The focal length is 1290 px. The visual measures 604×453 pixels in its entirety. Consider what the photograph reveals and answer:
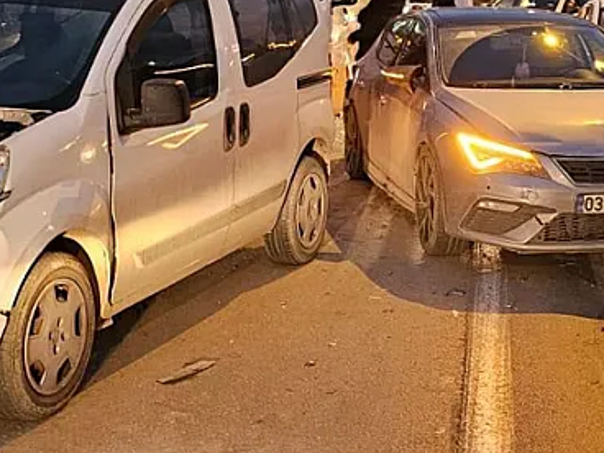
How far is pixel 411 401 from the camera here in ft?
17.8

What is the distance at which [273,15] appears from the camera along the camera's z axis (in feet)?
24.3

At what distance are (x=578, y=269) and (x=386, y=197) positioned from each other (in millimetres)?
2766

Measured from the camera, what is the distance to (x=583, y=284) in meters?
7.42

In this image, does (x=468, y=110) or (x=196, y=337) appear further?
(x=468, y=110)

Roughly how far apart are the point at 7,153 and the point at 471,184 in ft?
10.3

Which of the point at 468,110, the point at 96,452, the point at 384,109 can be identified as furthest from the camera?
the point at 384,109

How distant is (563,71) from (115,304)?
4.10 m

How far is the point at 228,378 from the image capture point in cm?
570

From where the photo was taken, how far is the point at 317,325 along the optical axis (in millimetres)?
6546

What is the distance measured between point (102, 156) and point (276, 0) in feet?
7.92

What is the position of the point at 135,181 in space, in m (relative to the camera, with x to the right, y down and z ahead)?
(-0.71, -0.20, 5.68)

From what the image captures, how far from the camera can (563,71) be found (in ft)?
28.0

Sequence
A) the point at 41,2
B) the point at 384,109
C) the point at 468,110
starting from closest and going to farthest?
1. the point at 41,2
2. the point at 468,110
3. the point at 384,109

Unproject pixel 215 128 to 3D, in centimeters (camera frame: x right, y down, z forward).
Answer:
(-42, -48, 641)

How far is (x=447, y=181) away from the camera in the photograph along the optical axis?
7523 millimetres

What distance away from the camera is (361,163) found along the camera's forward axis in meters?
10.9

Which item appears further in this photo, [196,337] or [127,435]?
[196,337]

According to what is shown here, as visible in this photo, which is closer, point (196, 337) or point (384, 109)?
point (196, 337)

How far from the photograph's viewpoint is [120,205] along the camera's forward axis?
219 inches

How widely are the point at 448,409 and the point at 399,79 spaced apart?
4027 mm

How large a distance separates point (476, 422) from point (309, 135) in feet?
9.83

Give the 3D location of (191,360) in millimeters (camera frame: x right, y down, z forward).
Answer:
(-492, 600, 5953)
